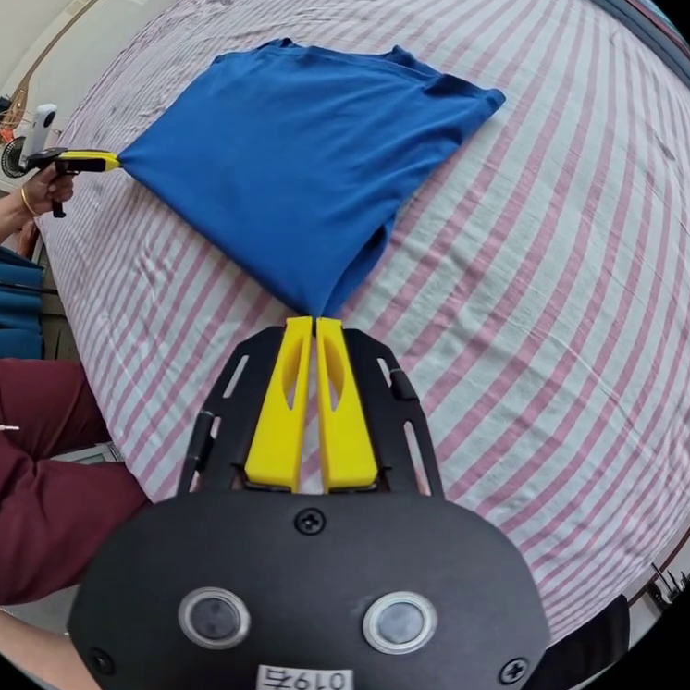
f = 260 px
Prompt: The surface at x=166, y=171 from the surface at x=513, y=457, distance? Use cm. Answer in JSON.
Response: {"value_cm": 64.5}

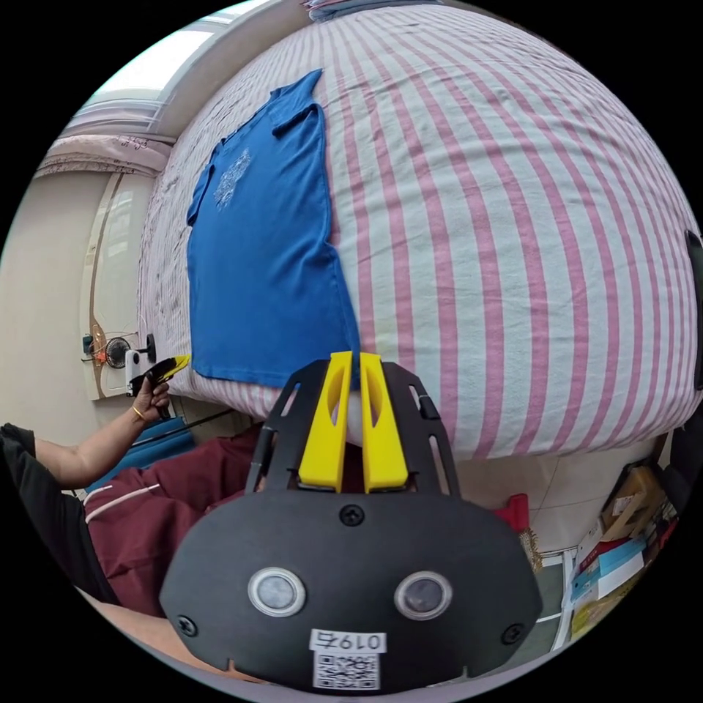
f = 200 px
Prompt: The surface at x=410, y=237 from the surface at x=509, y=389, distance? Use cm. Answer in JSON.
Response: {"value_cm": 17.4}

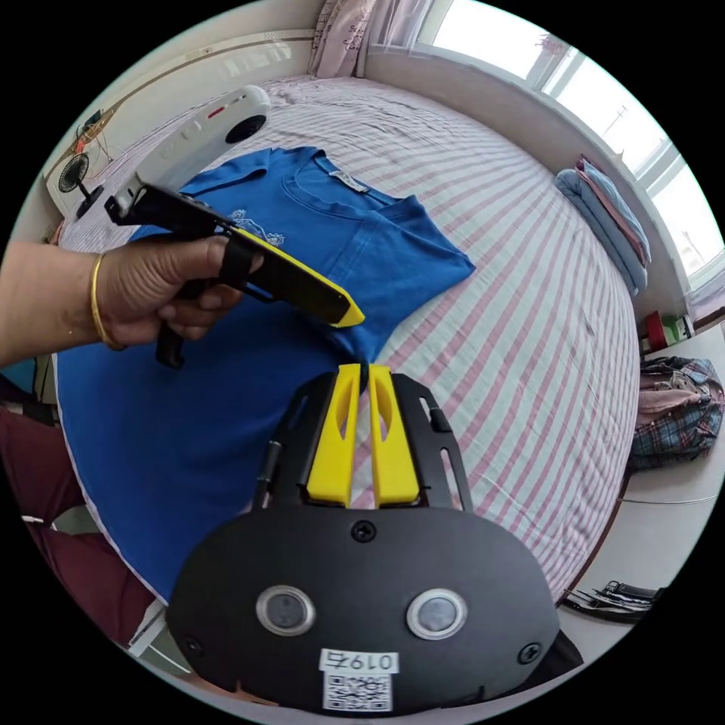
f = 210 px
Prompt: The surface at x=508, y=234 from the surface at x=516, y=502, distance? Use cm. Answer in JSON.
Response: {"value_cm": 49.1}

